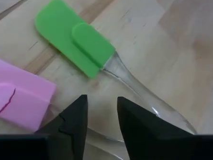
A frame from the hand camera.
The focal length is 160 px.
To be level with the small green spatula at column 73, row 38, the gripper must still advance 0.6cm.
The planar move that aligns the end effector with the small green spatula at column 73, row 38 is 2.0cm left and 4.4cm up.
